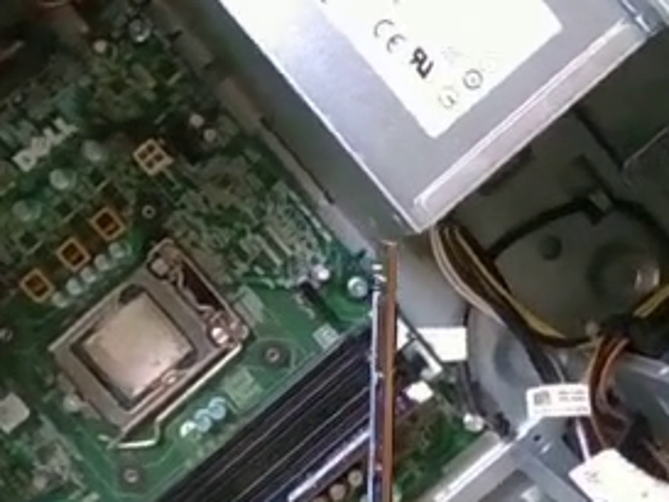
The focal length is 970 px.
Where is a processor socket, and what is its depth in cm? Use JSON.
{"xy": [165, 331], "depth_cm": 38.1}
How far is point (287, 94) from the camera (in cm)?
26.2
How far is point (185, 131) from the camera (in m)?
0.380
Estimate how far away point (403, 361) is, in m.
0.374
